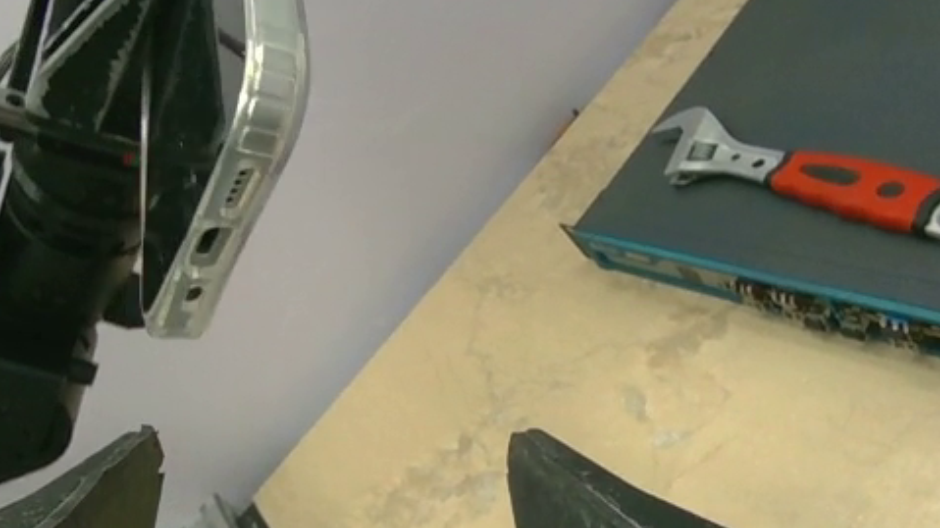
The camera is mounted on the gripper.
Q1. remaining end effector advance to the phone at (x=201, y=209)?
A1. 2.3 cm

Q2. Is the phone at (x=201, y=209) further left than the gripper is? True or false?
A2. true

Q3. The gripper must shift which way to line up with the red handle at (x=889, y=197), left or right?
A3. right

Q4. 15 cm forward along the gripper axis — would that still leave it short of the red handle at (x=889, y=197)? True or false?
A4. true

